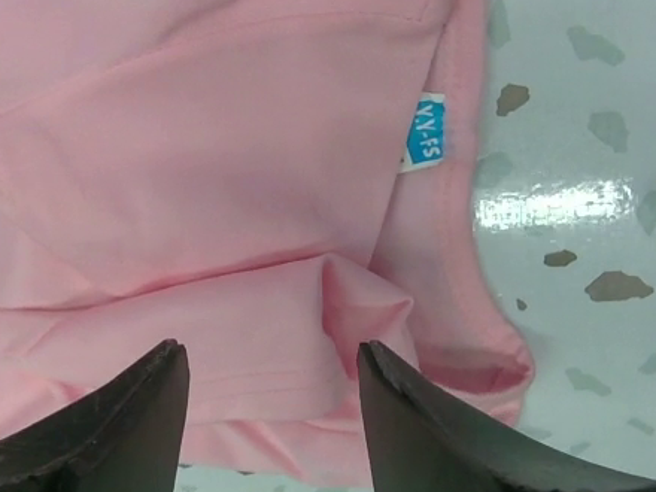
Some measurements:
From the fingertips, how far forward (along the gripper axis) is the small blue tag? Answer in cm. Number only.
8.1
Teleop check — nudging the hand 19 cm forward, would it still be short of the pink cloth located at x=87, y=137?
No
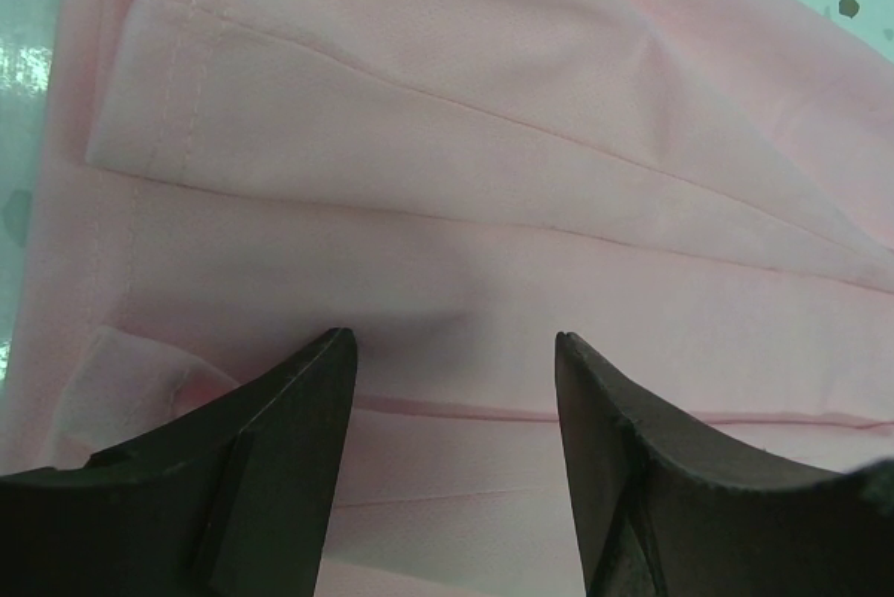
From the fingertips, how far forward (along the gripper axis) is the pink cloth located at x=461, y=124? Answer in cm. Number only.
5.0
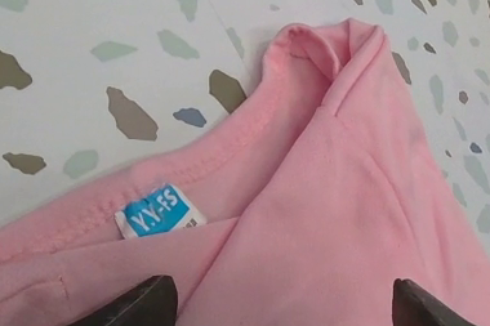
From the fingertips, how far forward (along the gripper axis) is the pink cloth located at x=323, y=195? Answer in cm. Number only.
4.7
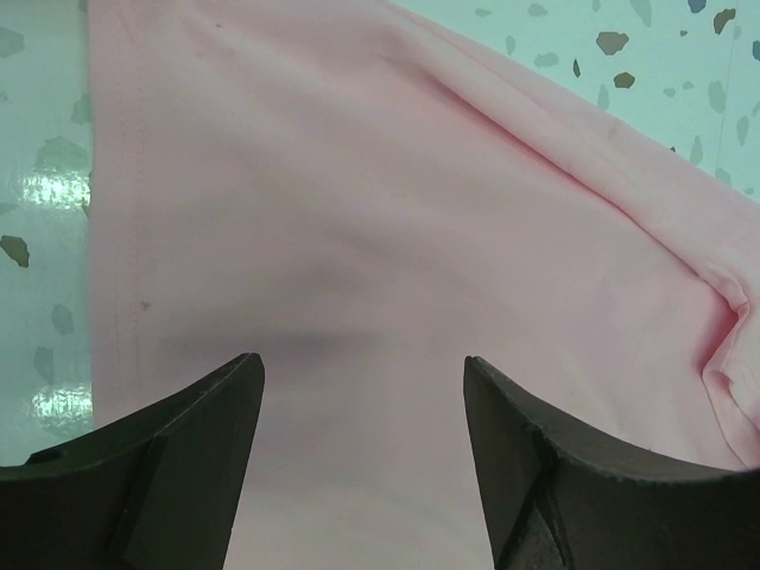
From the fingertips, how far forward (along the gripper axis) is the pink cloth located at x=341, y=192? Answer in cm. Number only.
8.5
